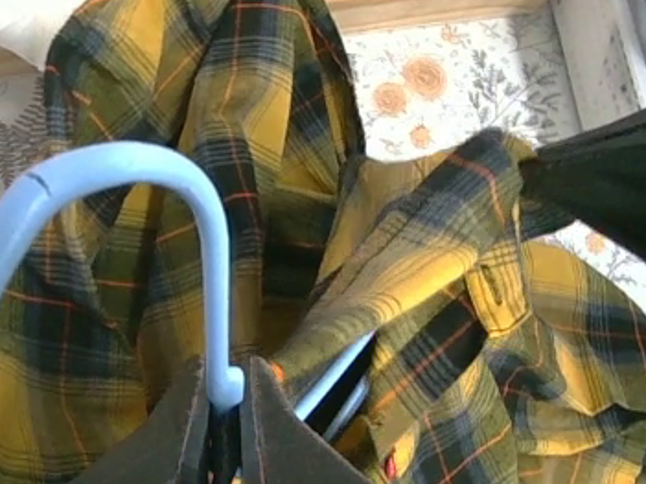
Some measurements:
the point at (140, 111) depth (from camera): 42.6 cm
the point at (83, 376) depth (from camera): 35.9 cm
the point at (69, 280) depth (from camera): 35.6 cm
the point at (216, 370) depth (from camera): 12.4 cm
the point at (4, 405) depth (from camera): 32.3 cm
